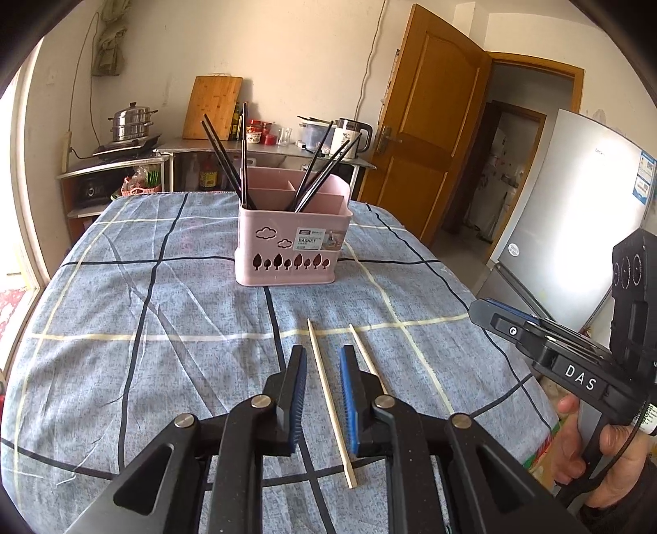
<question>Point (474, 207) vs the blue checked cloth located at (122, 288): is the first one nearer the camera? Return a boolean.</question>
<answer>False</answer>
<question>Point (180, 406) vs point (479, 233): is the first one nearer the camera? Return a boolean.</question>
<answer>True</answer>
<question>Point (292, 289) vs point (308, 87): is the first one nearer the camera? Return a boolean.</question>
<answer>True</answer>
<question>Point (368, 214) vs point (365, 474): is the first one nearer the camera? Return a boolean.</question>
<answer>False</answer>
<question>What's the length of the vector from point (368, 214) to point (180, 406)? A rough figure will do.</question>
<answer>607 millimeters</answer>
